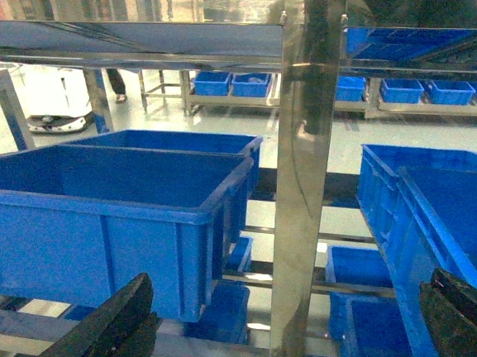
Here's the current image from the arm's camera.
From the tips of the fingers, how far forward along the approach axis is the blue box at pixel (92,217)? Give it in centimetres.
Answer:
27.5cm
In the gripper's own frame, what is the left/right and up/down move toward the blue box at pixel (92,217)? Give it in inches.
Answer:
left: 8.6in / down: 6.3in
